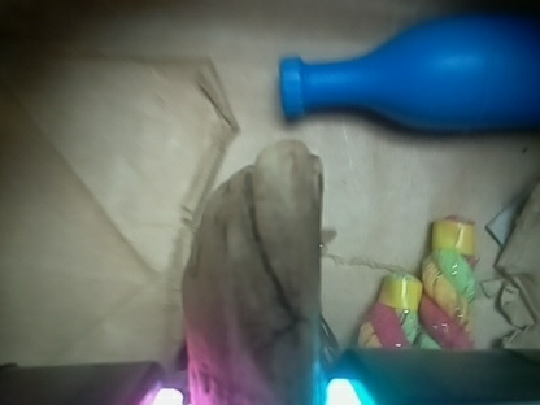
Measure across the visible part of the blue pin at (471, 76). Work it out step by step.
Actual size ~ 3.4 cm
Edge pixels: (471, 16), (471, 131)
Size in the image = 131 - 16 = 115 px
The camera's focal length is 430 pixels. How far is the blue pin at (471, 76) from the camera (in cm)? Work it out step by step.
Depth = focal length * actual size / size in the image = 430 * 3.4 / 115 = 12.7 cm
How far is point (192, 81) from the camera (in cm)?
14.3
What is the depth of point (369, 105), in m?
0.13
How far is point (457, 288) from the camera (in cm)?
13.4
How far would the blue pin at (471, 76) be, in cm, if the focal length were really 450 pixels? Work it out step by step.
Depth = focal length * actual size / size in the image = 450 * 3.4 / 115 = 13.3 cm
